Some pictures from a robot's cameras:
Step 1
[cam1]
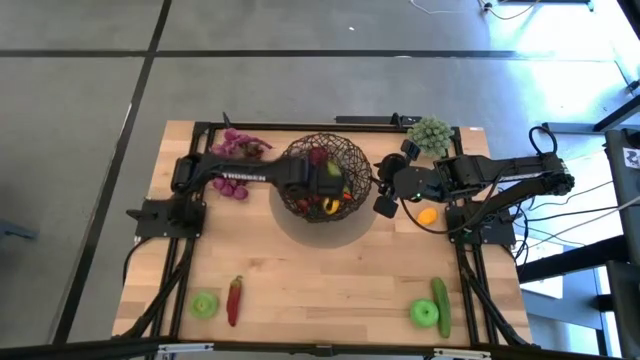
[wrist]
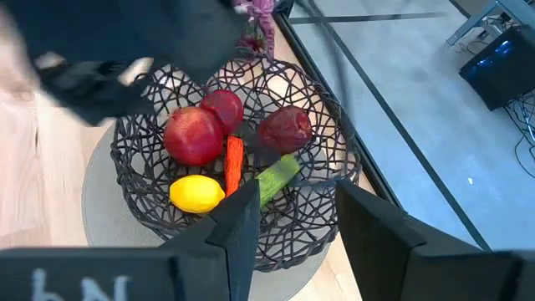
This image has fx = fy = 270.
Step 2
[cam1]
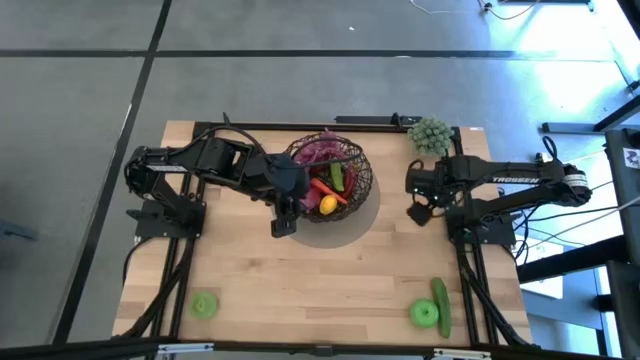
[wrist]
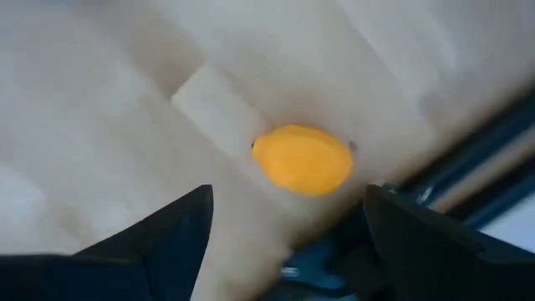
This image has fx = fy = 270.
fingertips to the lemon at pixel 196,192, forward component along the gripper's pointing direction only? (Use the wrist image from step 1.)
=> Approximately 21.1 cm
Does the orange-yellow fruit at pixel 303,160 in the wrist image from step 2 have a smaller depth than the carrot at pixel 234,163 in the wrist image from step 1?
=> Yes
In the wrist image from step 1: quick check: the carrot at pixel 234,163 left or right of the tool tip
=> Left
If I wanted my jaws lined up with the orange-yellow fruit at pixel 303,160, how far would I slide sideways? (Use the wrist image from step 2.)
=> Right: 1.4 cm
